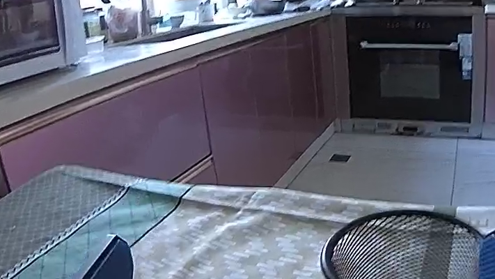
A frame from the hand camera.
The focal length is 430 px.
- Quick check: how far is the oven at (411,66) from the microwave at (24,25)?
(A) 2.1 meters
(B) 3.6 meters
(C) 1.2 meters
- A
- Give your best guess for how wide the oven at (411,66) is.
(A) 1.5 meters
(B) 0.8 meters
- B
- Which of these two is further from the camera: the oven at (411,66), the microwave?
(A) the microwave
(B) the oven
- B
